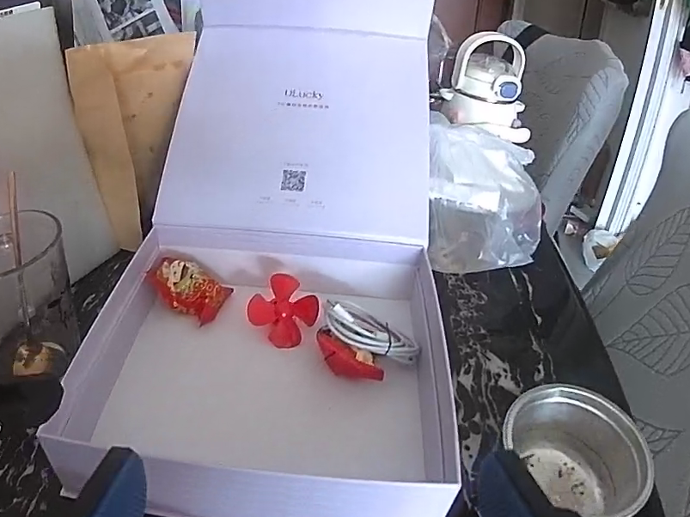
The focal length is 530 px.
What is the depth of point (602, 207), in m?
1.951
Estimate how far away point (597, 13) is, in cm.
234.1
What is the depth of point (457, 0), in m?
3.446
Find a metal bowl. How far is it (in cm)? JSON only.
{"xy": [583, 452], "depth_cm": 30.3}
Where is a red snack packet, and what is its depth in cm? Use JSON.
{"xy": [186, 288], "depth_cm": 40.3}
